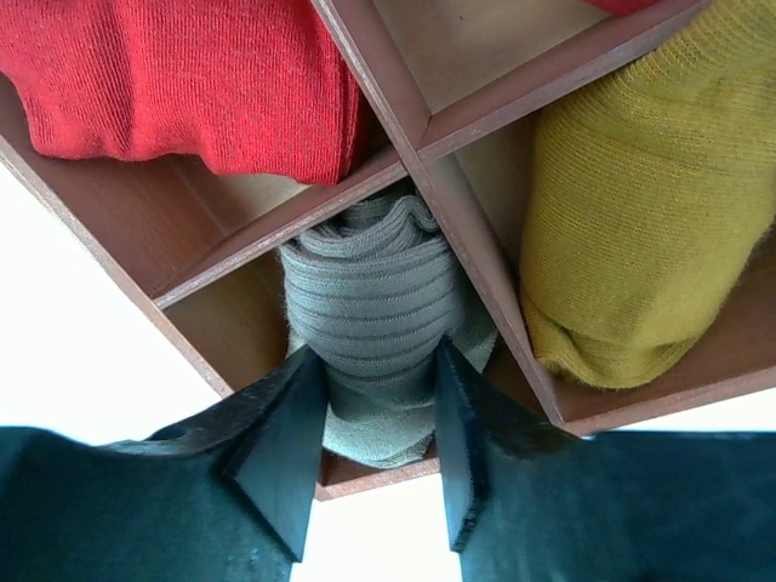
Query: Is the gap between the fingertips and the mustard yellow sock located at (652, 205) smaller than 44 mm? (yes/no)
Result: No.
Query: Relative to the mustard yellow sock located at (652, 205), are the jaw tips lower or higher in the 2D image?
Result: Lower.
